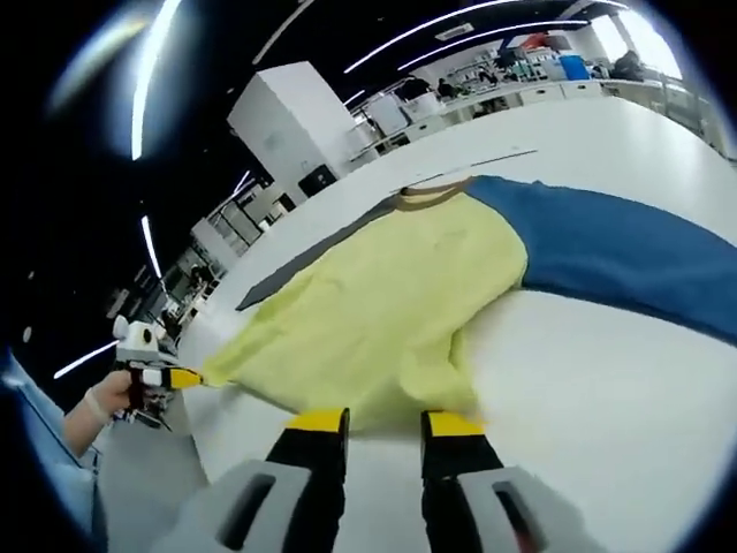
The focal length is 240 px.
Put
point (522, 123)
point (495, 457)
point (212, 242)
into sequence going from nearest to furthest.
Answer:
point (495, 457) < point (522, 123) < point (212, 242)

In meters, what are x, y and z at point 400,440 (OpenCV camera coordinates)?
(0.011, 0.082, 0.121)

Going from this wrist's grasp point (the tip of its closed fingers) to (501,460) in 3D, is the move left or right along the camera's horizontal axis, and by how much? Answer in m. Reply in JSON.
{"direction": "right", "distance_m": 0.045}

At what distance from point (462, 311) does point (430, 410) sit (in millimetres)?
66

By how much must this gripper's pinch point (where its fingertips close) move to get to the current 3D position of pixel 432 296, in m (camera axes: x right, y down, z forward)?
(0.027, -0.055, 0.049)

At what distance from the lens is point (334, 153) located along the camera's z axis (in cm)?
239.6

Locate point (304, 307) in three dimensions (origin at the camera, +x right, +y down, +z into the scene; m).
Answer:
(-0.094, 0.013, 0.289)

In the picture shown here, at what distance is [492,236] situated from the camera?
0.18 m

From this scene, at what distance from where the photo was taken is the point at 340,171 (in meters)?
2.45

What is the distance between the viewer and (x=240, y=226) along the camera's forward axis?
514.1 cm

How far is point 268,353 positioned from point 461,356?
0.21m

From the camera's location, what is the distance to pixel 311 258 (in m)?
0.44

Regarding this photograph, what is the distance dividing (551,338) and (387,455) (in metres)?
0.11

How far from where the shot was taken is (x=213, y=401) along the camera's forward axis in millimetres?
285

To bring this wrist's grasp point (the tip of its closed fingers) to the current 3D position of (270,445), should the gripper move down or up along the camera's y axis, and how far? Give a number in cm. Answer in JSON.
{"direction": "down", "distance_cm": 7.4}

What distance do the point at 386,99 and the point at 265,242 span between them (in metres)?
1.80

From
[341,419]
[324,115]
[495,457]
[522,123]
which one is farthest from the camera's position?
[324,115]

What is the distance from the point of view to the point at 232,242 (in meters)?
5.00

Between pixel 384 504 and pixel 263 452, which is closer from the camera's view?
pixel 384 504

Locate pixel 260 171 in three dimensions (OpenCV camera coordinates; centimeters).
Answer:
(-169.0, -176.8, 278.9)

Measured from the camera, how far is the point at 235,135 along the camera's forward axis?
2.44 metres

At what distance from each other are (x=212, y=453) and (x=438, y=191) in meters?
0.46

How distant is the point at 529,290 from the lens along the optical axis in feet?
0.46

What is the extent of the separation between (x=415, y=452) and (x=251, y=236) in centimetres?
638.2

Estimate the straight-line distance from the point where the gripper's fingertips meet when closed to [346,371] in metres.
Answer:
0.06

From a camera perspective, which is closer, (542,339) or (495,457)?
(495,457)
